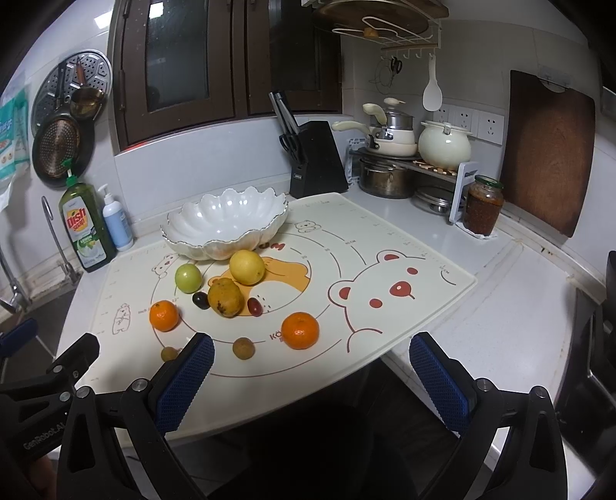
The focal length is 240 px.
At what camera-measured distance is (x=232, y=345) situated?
281mm

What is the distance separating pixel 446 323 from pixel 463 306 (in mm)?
56

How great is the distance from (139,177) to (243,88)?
0.40m

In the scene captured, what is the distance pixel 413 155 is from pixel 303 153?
33.7 cm

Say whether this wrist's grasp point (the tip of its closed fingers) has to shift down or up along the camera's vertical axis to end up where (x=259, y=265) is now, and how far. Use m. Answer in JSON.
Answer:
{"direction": "up", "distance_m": 0.035}

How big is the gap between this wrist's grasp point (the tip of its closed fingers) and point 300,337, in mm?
140

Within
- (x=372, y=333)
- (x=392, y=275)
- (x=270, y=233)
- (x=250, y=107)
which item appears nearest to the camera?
(x=372, y=333)

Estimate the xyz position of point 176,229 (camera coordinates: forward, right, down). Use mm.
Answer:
(477, -308, -81)

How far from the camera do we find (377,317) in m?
0.31

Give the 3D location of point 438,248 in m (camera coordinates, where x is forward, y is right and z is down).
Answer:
(0.460, 0.273, -0.036)

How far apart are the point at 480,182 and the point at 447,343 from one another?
0.42 meters

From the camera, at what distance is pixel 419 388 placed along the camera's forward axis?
236 millimetres

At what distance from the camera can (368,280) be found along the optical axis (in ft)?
1.24

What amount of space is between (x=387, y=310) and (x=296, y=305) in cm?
13.1

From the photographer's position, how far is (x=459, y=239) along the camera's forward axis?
1.612ft

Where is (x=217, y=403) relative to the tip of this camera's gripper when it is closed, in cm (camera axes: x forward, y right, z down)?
(8.5, -10.4, 11.6)

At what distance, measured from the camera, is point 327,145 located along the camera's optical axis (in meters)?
0.61

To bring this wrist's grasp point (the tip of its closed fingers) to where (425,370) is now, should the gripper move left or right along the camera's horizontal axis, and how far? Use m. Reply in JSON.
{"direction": "right", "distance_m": 0.048}

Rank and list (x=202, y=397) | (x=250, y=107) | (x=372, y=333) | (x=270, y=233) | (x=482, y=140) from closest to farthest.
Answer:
1. (x=202, y=397)
2. (x=372, y=333)
3. (x=270, y=233)
4. (x=482, y=140)
5. (x=250, y=107)

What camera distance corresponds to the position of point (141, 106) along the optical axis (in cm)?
42.6

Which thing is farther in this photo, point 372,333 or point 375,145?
point 375,145

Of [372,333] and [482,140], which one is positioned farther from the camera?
[482,140]

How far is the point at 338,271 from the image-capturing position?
0.40 meters

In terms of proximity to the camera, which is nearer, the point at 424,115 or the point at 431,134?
the point at 431,134

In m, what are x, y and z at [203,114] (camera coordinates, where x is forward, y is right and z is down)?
(0.542, -0.316, -0.443)

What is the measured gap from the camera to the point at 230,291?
31.4cm

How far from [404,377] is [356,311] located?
11.5cm
